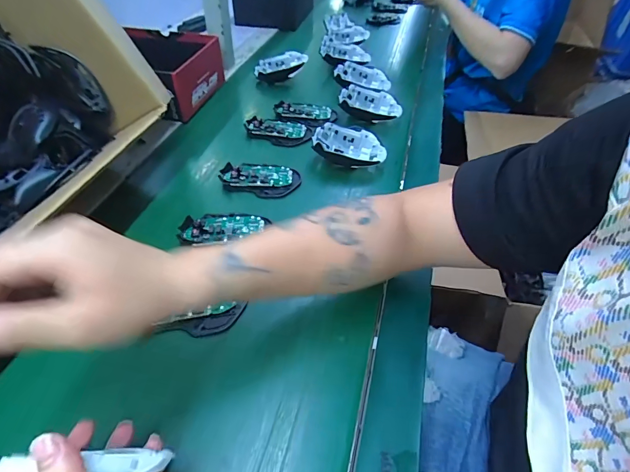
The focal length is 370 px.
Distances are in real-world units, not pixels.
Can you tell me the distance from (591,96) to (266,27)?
3.873ft

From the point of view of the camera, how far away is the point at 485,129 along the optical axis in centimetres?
89.5

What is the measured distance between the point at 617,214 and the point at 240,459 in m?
0.32

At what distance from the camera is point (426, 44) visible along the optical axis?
1.00 meters

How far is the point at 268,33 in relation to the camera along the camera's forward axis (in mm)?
1016

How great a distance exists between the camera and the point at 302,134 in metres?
0.63

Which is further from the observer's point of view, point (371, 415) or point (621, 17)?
point (621, 17)

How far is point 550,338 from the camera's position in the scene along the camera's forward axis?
0.873 feet

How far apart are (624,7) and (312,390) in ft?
8.30

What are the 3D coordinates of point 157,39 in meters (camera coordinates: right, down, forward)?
(-0.319, -0.399, 0.735)

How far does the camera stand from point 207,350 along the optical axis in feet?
1.22

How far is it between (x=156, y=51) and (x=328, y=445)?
782mm

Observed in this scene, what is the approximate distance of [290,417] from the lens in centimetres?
33.2

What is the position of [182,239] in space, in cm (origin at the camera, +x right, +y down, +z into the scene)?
(-16.6, 0.4, 45.6)

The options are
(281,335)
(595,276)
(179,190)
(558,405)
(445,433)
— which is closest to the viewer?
(595,276)

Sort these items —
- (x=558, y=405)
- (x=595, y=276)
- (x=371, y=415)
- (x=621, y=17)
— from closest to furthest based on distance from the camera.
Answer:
1. (x=595, y=276)
2. (x=558, y=405)
3. (x=371, y=415)
4. (x=621, y=17)

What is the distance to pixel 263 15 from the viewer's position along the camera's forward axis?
1036mm

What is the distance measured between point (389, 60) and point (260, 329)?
783 mm

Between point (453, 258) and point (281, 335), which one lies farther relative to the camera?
point (281, 335)

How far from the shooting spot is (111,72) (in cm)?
45.6

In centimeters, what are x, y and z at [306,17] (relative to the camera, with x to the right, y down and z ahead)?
(-2.7, -65.1, 108.8)

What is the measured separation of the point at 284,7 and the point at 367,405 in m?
1.06
